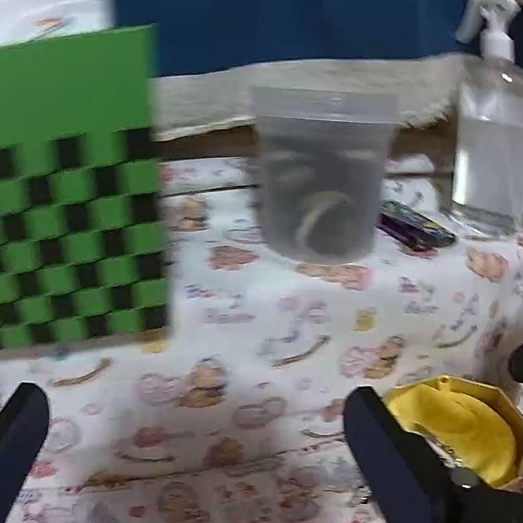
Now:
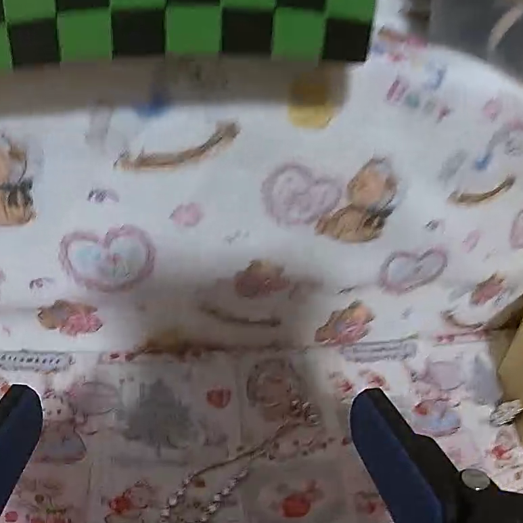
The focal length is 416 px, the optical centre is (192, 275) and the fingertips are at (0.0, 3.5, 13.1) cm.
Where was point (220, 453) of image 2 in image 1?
out of view
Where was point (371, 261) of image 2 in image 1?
[223, 415]
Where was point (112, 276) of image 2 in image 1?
[57, 444]
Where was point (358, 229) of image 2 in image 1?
[205, 399]
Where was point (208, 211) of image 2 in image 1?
[105, 405]
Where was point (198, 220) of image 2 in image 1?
[100, 410]
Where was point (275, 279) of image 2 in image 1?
[159, 435]
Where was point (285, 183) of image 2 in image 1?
[148, 384]
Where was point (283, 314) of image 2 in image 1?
[174, 453]
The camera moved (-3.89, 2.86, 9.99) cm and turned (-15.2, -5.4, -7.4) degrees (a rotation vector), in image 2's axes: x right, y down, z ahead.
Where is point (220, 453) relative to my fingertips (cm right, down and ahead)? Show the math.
Same point in image 1: out of view, so can't triangulate
Estimated depth ≈ 15.9 cm
Right of the camera ≈ 1.2 cm
Down from the camera ≈ 7.3 cm
Offset = (right, down, depth) − fingertips = (1.2, 7.3, 15.9) − (0.0, 3.5, 13.1) = (1.2, 3.8, 2.8) cm
Between the fingers? no
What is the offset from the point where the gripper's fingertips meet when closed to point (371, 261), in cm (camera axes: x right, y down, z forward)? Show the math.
Same point in image 1: (223, 415)
Lens distortion: too large to triangulate
Estimated depth ≈ 16.6 cm
Right of the camera ≈ 7.6 cm
Down from the camera ≈ -0.6 cm
Offset = (right, down, depth) − fingertips = (7.6, -0.6, 16.6) − (0.0, 3.5, 13.1) = (7.6, -4.1, 3.5) cm
Between the fingers? no
